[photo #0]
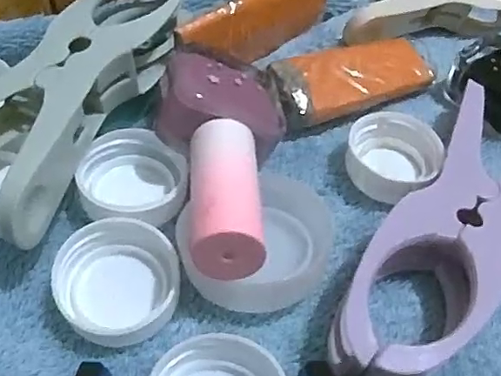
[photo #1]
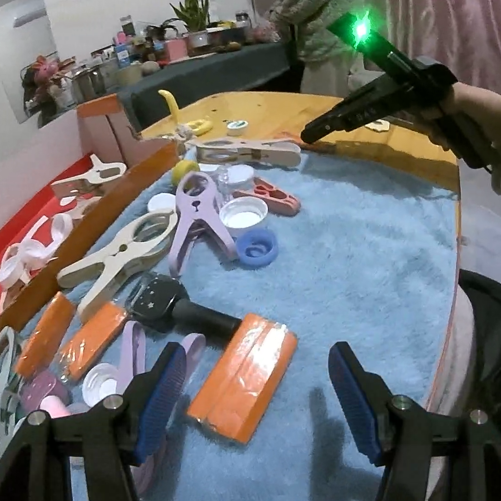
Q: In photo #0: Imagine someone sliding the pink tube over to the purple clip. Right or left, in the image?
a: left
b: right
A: b: right
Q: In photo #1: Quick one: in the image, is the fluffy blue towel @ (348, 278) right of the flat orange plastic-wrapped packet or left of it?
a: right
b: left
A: a: right
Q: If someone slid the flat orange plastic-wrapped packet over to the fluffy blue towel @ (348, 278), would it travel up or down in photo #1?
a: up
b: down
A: a: up
